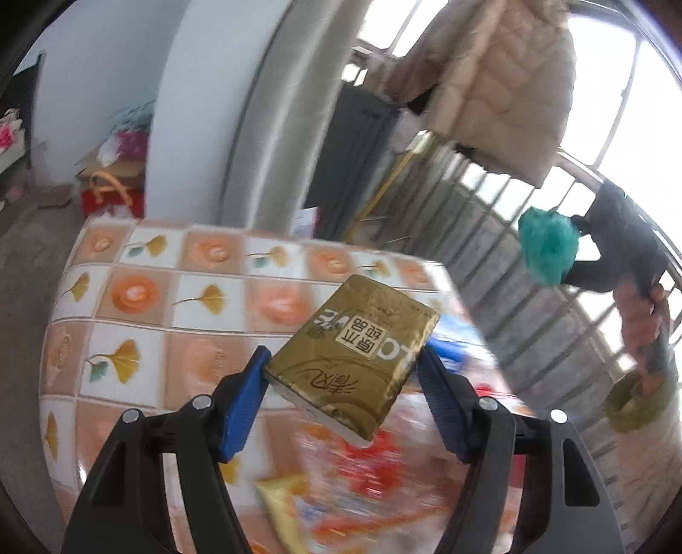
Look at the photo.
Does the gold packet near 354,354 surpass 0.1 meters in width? No
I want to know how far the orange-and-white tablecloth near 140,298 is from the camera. It's about 25.1 centimeters away.
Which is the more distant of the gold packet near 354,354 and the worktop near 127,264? My answer is the worktop.
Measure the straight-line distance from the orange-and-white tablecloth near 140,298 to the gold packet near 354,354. Roughly 28.9 centimeters.
